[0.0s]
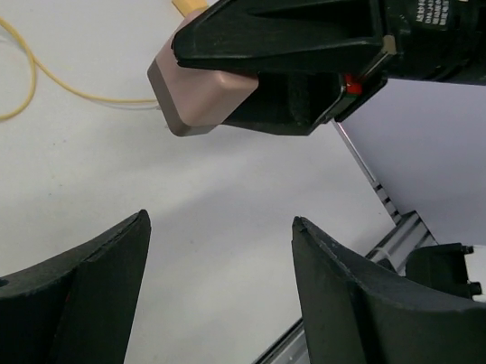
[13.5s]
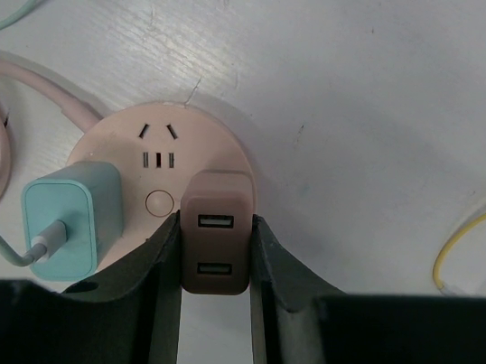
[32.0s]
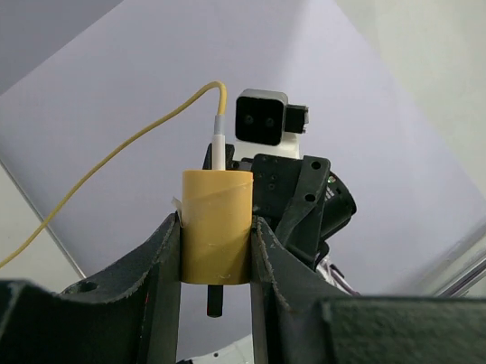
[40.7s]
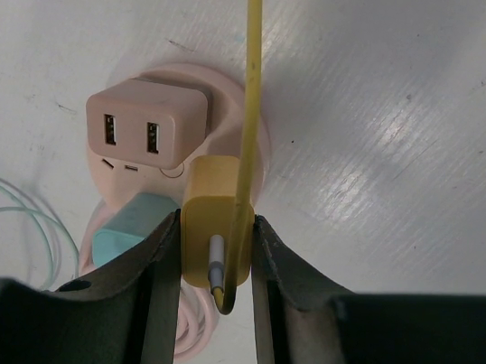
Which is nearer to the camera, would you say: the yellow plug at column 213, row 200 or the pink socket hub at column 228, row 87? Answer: The yellow plug.
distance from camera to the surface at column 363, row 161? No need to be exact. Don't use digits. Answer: One hundred ninety-seven millimetres.
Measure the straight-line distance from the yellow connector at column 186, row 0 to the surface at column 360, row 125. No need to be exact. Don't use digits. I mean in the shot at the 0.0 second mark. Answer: Four hundred twelve millimetres.
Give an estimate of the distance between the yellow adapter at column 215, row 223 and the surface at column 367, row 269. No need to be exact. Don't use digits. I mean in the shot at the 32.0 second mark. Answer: Seven hundred eighty-eight millimetres.
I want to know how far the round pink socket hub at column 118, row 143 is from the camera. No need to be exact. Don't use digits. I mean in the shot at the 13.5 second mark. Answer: One hundred eighty-one millimetres.
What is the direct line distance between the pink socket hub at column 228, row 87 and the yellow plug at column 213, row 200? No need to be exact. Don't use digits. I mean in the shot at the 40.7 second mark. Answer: Eighty-one millimetres.
